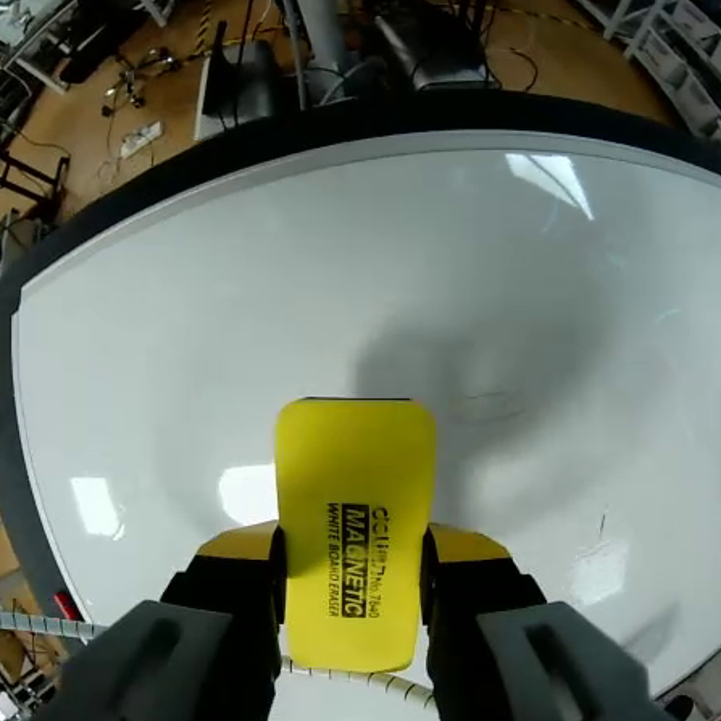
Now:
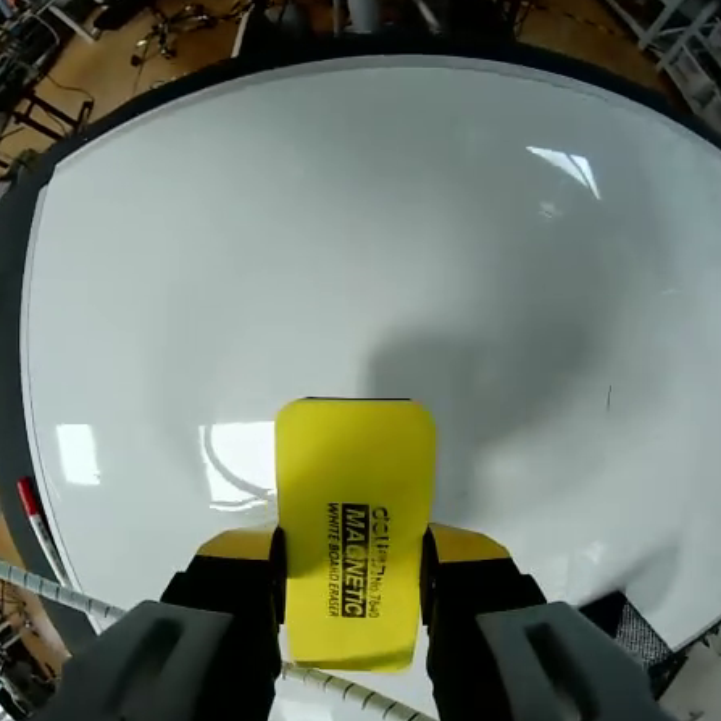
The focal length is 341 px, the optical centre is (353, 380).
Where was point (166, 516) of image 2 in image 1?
hidden
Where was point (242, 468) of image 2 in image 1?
hidden
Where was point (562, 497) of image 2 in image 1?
hidden
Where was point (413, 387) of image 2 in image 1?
hidden
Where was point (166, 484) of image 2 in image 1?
hidden
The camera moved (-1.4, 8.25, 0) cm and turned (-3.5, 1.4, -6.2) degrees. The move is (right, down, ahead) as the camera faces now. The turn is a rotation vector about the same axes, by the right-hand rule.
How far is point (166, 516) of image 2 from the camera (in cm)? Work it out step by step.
In image 1: hidden, so can't triangulate
Estimated depth ≈ 18.9 cm
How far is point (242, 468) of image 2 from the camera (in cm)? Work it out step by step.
In image 1: hidden, so can't triangulate
Estimated depth ≈ 18.1 cm
